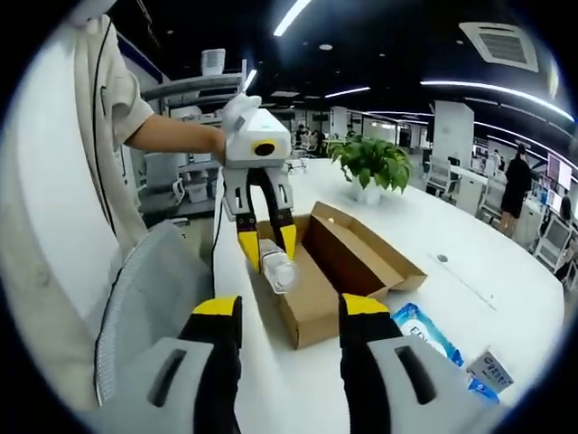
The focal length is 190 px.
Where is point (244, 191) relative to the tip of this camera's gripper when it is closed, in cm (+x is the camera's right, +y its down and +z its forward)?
(-6.6, -8.2, 9.5)

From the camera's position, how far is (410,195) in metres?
0.911

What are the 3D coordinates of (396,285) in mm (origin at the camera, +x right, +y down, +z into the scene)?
(164, 111, 247)

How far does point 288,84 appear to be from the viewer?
15.808ft

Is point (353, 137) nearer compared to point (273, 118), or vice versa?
point (273, 118)

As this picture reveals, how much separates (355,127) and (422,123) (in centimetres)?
237.2

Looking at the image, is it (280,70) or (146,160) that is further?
(280,70)

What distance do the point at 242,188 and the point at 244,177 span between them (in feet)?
0.047

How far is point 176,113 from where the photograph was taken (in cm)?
317.7

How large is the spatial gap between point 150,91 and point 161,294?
8.759 ft

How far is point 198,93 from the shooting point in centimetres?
285.8

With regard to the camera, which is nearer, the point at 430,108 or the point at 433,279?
the point at 433,279

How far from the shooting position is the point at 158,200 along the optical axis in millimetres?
1771

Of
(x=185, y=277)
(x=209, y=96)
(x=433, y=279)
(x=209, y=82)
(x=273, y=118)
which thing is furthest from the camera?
(x=209, y=96)

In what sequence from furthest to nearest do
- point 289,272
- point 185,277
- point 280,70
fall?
point 280,70 > point 185,277 > point 289,272

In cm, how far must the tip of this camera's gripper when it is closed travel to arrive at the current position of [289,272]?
3.8

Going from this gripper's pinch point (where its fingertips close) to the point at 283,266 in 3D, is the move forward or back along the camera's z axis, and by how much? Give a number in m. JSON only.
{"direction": "forward", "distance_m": 0.040}

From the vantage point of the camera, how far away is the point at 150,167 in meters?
1.810

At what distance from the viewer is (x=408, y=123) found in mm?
4783

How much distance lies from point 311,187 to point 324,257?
627mm

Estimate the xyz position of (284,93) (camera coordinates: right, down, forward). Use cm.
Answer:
(-16.0, -406.0, 553.1)

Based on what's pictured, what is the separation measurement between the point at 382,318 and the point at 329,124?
22.724 ft

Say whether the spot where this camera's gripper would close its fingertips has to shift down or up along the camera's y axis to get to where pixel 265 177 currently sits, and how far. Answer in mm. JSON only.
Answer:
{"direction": "up", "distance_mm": 103}

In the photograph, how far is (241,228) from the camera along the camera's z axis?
0.691 ft

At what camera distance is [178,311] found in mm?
257

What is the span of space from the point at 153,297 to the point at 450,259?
72.0 centimetres

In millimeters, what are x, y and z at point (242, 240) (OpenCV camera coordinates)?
(-53, 29, 207)
